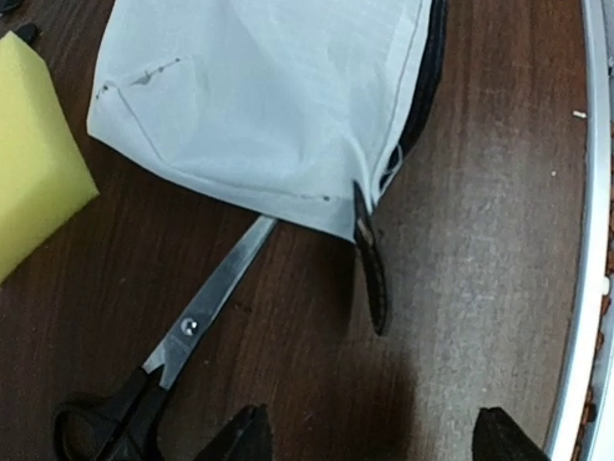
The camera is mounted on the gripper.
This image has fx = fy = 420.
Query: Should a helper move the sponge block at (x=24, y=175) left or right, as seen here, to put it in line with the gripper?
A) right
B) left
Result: A
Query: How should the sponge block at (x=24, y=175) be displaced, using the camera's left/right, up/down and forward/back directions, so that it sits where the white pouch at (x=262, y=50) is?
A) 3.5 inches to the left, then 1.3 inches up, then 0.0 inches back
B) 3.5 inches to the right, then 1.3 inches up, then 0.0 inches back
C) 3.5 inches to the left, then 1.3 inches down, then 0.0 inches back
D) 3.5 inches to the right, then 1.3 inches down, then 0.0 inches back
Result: B
